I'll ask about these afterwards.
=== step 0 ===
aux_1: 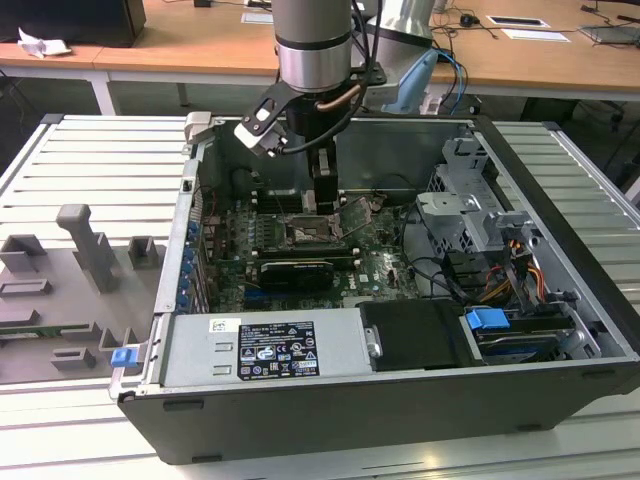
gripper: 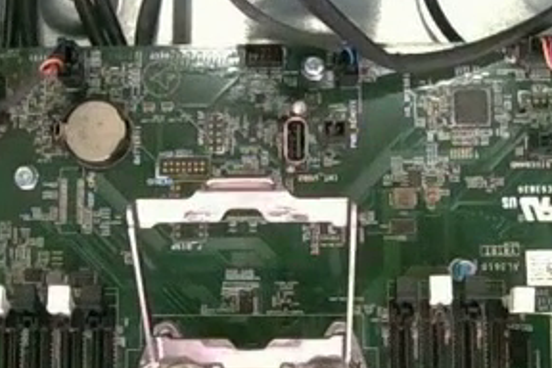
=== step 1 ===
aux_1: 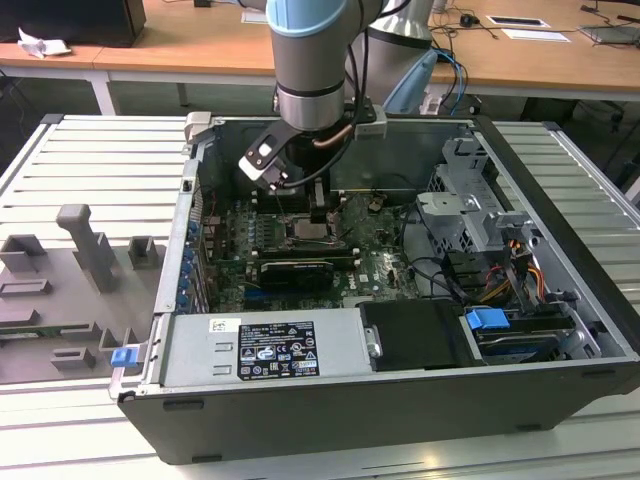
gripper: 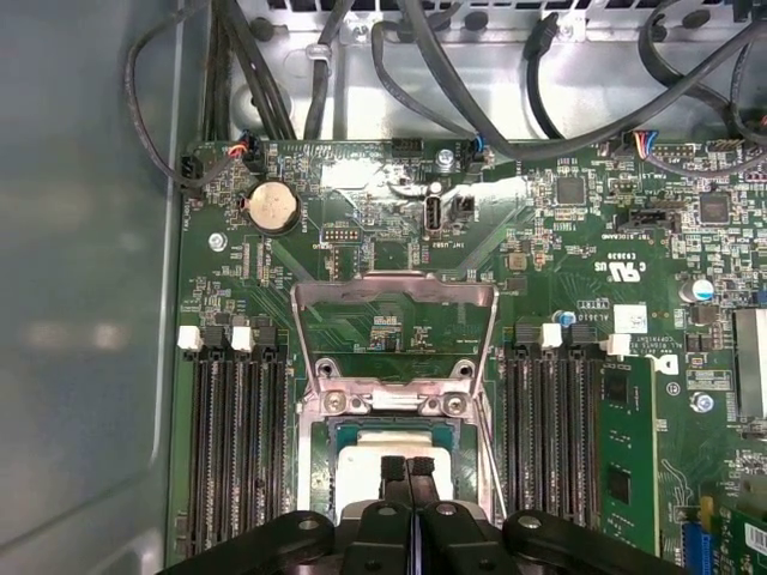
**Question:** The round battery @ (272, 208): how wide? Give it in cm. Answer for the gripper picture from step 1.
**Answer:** 1.9 centimeters

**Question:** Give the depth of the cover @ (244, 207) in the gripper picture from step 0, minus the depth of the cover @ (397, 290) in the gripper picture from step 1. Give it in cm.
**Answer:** 5.4 centimeters

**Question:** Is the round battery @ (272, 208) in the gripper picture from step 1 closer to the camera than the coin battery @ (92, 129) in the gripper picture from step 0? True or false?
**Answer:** true

